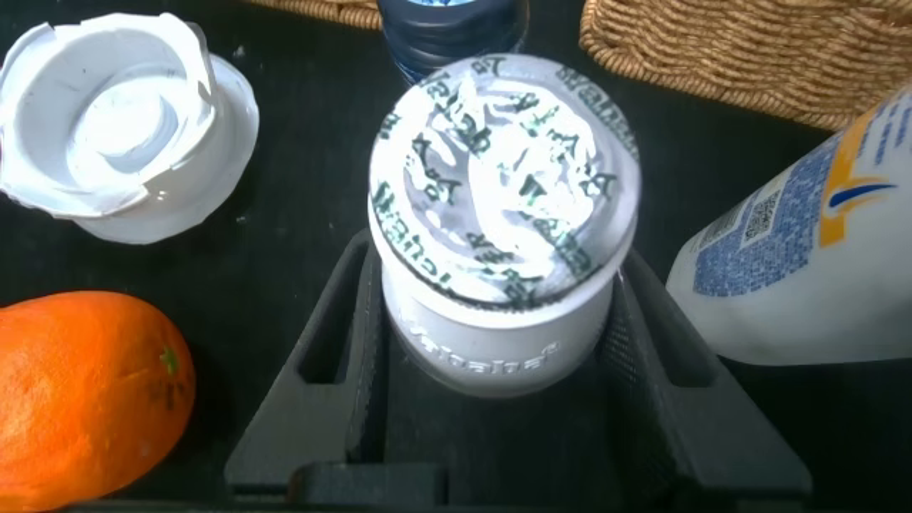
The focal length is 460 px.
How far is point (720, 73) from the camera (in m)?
0.19
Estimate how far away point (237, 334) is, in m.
0.19
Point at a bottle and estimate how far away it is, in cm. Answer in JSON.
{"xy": [438, 30], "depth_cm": 12.6}
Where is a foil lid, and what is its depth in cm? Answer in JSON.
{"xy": [505, 158], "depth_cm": 8.3}
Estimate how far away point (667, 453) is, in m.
0.08
